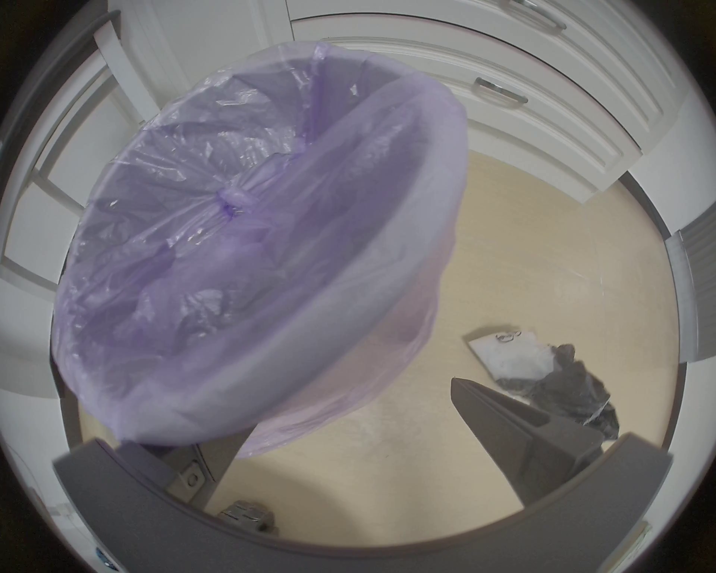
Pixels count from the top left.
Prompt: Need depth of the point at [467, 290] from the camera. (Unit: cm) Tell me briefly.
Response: The point at [467, 290] is at a depth of 28 cm.

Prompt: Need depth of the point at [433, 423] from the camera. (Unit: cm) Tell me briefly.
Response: The point at [433, 423] is at a depth of 22 cm.

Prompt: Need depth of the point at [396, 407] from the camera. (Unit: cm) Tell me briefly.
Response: The point at [396, 407] is at a depth of 23 cm.

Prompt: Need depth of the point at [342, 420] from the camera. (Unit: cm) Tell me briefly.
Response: The point at [342, 420] is at a depth of 23 cm.

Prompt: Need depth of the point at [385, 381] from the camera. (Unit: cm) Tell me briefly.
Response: The point at [385, 381] is at a depth of 24 cm.

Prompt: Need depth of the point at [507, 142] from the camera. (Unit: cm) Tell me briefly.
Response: The point at [507, 142] is at a depth of 31 cm.

